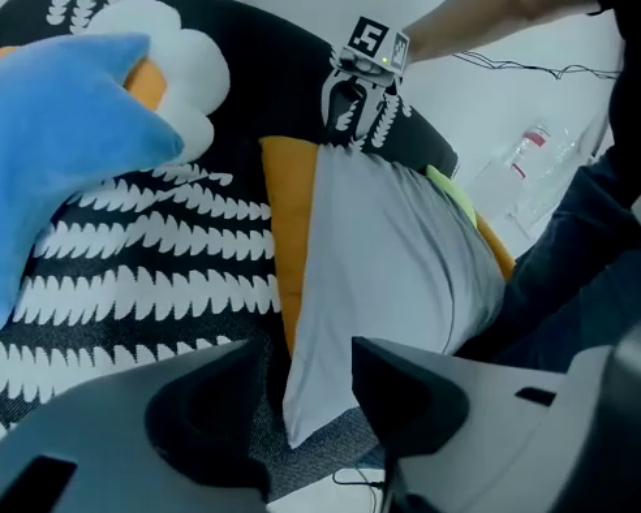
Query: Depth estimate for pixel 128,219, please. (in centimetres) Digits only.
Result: 15.3
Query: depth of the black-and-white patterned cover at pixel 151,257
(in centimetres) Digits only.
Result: 14.4
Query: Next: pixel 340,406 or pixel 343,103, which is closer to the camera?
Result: pixel 340,406
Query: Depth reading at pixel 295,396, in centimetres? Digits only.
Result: 14.5
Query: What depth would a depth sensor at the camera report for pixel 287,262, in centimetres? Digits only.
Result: 19.9
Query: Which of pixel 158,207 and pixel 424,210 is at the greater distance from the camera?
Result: pixel 424,210
